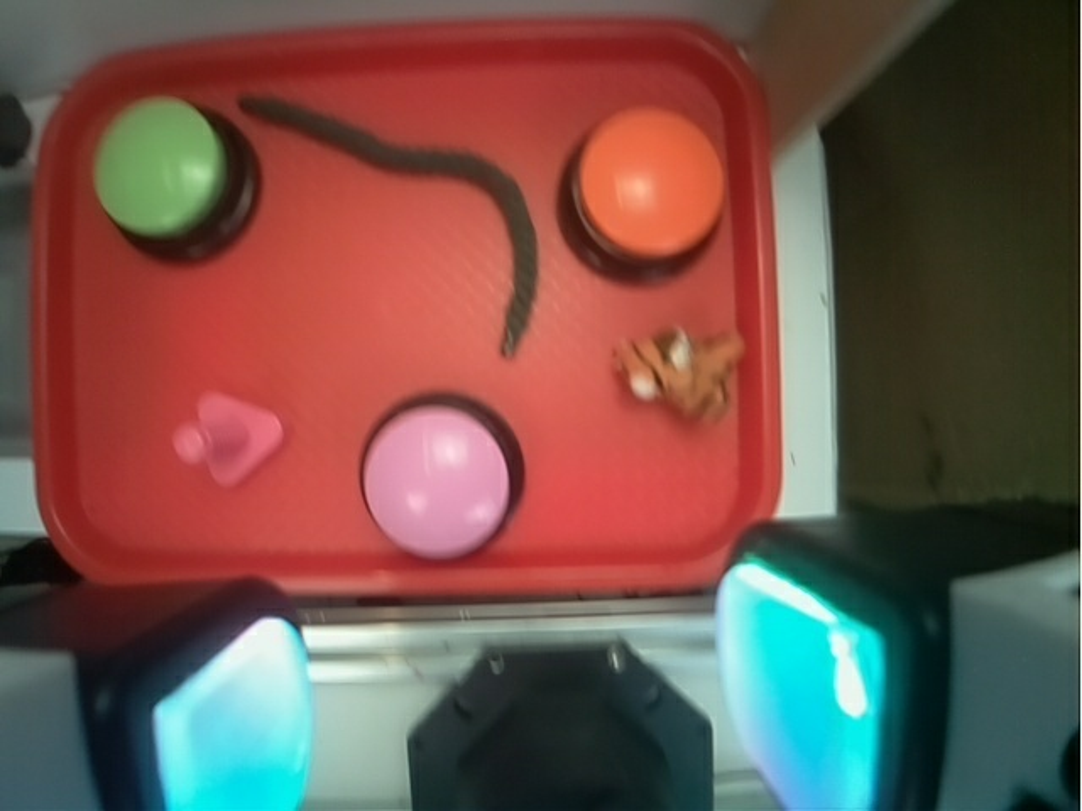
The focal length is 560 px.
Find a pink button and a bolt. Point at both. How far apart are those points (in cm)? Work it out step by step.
Pink button: pixel (435, 478), depth: about 26.1 cm
Bolt: pixel (225, 441), depth: about 27.2 cm
Difference in the image plane: about 10.7 cm
Depth difference = 27.2 - 26.1 = 1.1 cm
Distance = sqrt(difference in the image plane^2 + depth difference^2) = sqrt(10.7^2 + 1.1^2) = 10.8 cm
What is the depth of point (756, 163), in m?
0.29
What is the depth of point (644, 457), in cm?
29.5
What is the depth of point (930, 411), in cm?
26.3
